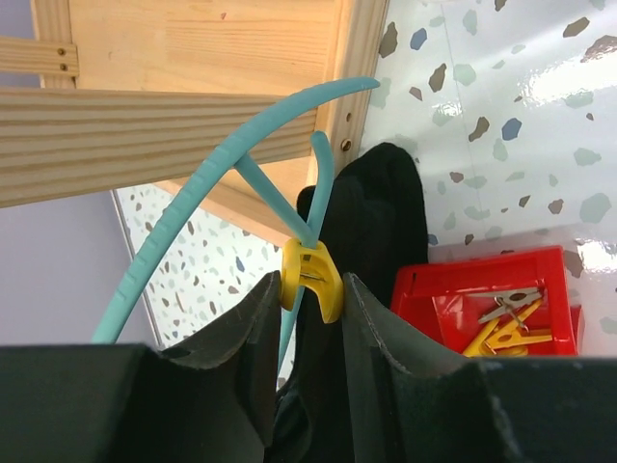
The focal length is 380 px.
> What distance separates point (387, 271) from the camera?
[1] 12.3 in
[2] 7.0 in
1
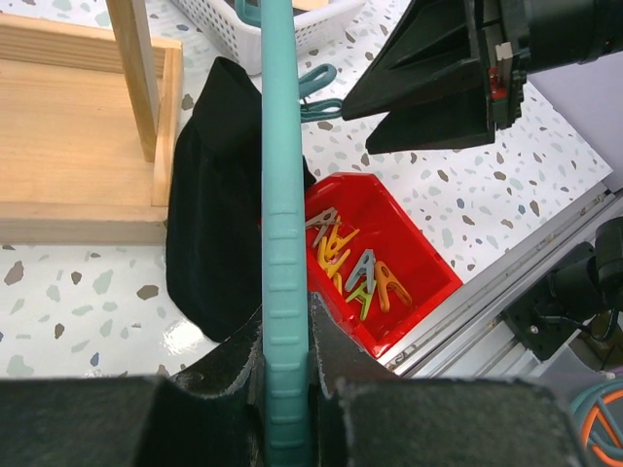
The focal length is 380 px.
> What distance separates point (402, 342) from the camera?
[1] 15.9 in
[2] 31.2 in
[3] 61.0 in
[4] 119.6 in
1
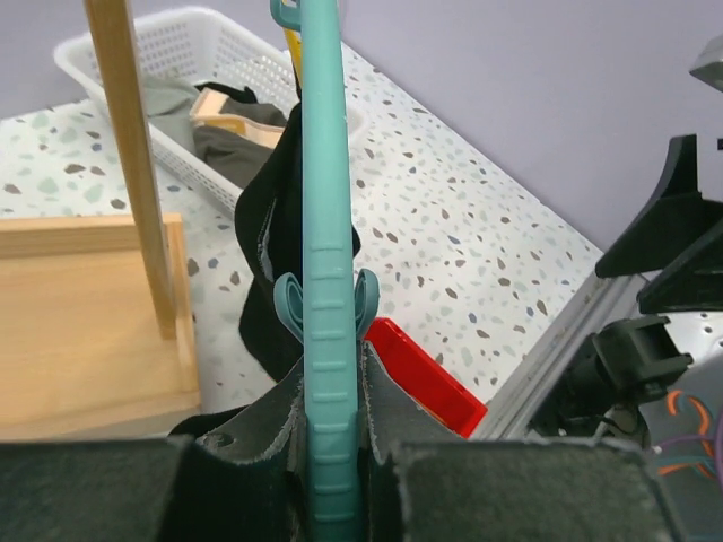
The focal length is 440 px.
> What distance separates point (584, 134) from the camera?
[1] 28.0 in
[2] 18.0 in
1
